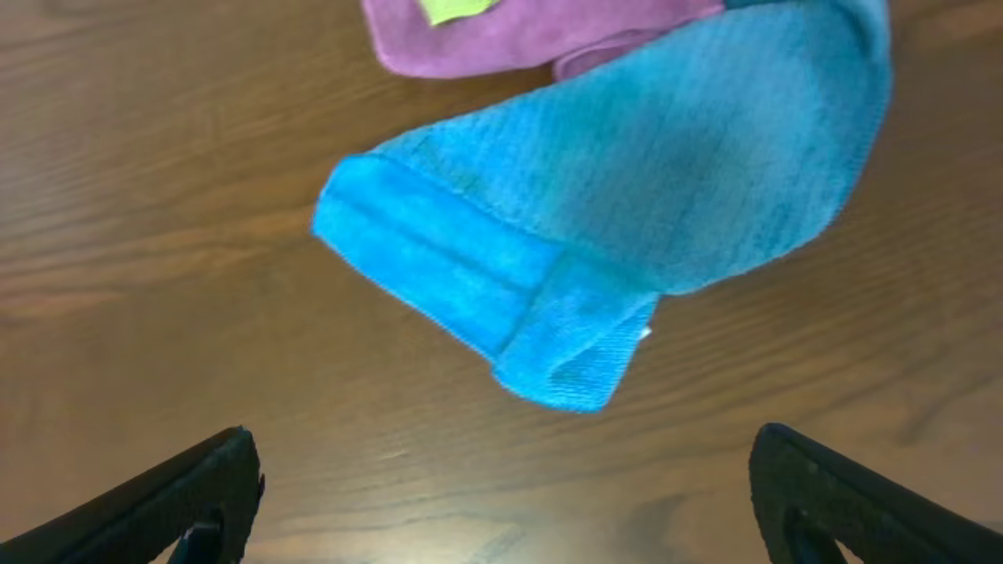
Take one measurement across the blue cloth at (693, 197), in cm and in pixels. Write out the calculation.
Physical size ≈ 24.3 cm
Opposite edges: (412, 306), (878, 127)
Size in the image = sqrt((878 - 412)^2 + (306 - 127)^2) = 499 px
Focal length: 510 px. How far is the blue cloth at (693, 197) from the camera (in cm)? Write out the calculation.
Depth = focal length * physical size / size in the image = 510 * 24.3 / 499 = 24.8 cm
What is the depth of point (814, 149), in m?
0.24
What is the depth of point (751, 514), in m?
0.23
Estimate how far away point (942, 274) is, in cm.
23.5
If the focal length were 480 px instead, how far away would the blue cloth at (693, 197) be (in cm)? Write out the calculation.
Depth = focal length * physical size / size in the image = 480 * 24.3 / 499 = 23.4 cm
